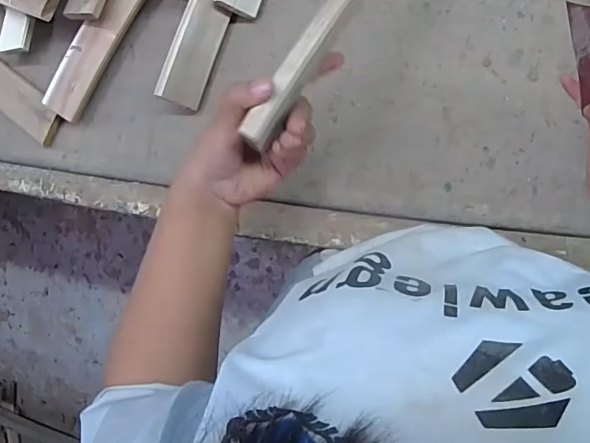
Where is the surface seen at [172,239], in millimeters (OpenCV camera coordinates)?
(-97, 15, 399)

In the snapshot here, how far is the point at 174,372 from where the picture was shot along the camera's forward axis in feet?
1.286

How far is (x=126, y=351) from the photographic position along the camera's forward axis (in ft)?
1.274

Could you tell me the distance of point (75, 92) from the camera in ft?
1.726

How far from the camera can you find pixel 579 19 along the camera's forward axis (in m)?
0.319

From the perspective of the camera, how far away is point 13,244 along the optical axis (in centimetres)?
153.4

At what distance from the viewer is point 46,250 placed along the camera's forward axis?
59.27 inches

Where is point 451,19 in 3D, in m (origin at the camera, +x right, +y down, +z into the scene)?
(0.157, -0.209, 0.485)

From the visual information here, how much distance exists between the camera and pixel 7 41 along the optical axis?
54.1 cm

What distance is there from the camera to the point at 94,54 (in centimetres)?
52.4

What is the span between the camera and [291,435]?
8.20 inches
